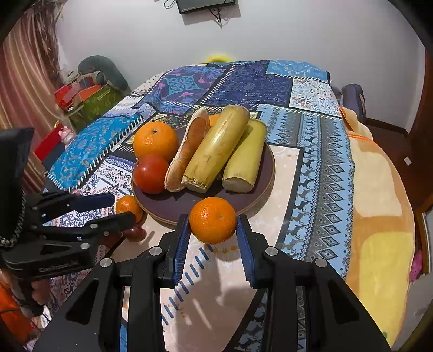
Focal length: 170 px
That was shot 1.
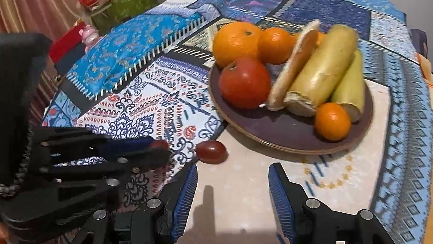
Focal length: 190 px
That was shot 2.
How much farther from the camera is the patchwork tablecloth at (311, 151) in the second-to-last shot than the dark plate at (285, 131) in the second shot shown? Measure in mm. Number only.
43
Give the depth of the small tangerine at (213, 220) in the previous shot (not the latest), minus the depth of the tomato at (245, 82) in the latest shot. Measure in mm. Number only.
-49
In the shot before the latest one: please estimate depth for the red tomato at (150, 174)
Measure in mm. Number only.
177
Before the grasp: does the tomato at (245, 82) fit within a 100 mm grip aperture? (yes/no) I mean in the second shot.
yes
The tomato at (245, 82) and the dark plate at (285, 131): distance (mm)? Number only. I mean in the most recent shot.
58
